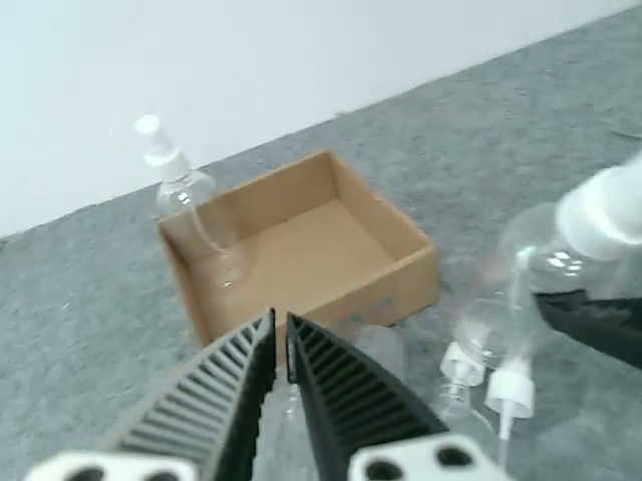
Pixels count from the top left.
What distance separates pixel (196,297) from the camera?
A) 14 inches
B) 7 inches
A) 14 inches
What distance separates pixel (95,80) from the camera?
A) 17 inches
B) 36 inches
C) 75 inches
A) 17 inches
What distance separates pixel (327,357) from the camera?
A) 4 inches
B) 1 inch
C) 2 inches
A) 4 inches
What distance separates pixel (259,222) from the camera?
A) 10 inches
B) 16 inches
C) 4 inches
D) 7 inches
B) 16 inches
What distance separates pixel (599,19) from the camera?
A) 24 inches
B) 17 inches
A) 24 inches
What distance separates pixel (414,449) from the camera?
A) 3 inches
B) 6 inches
A) 3 inches
